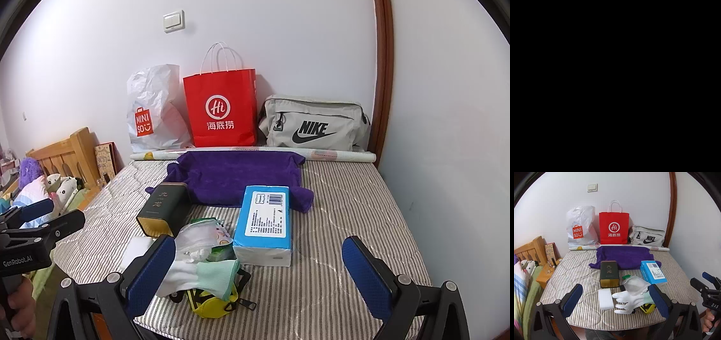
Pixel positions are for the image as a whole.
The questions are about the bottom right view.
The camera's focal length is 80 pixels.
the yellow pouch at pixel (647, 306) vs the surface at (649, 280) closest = yellow pouch at pixel (647, 306)
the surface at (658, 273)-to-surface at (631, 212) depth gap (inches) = 10.9
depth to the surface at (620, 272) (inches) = 16.4
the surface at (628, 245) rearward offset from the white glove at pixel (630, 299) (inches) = 13.8
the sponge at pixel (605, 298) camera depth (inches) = 10.6
